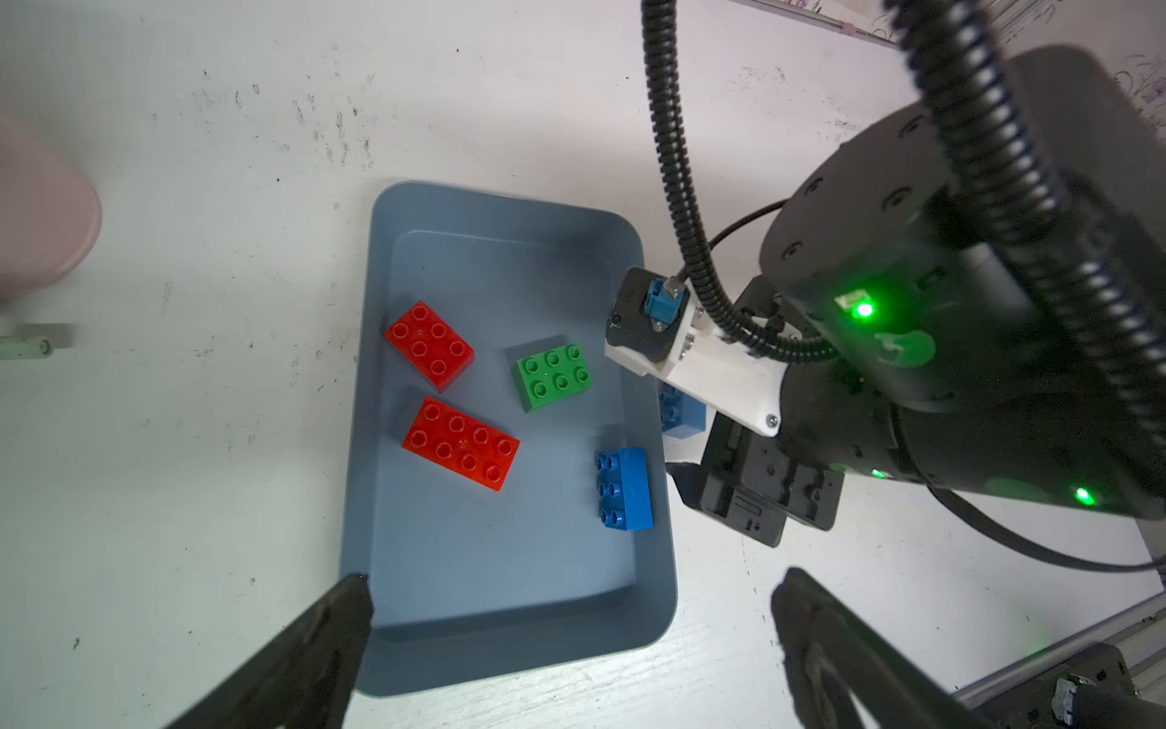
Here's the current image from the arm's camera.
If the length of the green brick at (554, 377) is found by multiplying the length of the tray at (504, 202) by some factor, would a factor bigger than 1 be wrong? Yes.
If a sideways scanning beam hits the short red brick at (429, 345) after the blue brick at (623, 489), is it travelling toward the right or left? Left.
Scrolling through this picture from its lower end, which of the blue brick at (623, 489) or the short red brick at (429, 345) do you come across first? The blue brick.
